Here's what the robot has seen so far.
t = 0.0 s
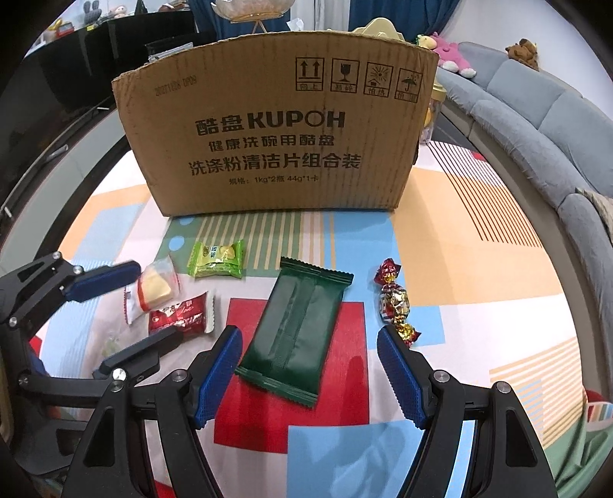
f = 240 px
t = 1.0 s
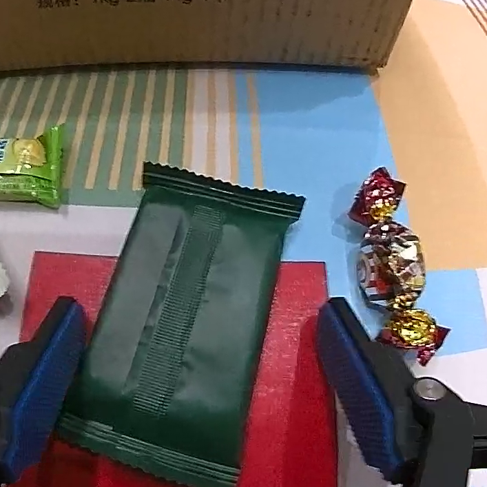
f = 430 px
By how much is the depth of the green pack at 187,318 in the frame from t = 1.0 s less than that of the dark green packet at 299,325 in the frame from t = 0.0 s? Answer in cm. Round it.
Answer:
3 cm
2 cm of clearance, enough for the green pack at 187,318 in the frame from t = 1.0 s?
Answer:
no
